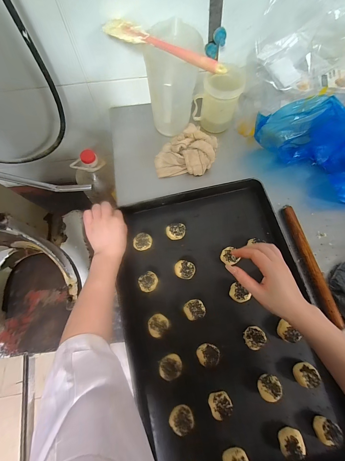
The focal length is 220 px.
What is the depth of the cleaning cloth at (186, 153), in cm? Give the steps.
Edge pixels: (155, 157), (215, 157)
Real span ≈ 16.5 cm
Span in pixels = 215 - 155 = 60 px
Depth = focal length * real span / span in pixels = 220 * 16.5 / 60 = 60.5 cm
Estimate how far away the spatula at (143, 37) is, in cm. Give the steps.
Edge pixels: (104, 24), (227, 69)
Real span ≈ 25.8 cm
Span in pixels = sqrt((227 - 104)^2 + (69 - 24)^2) = 131 px
Depth = focal length * real span / span in pixels = 220 * 25.8 / 131 = 43.3 cm
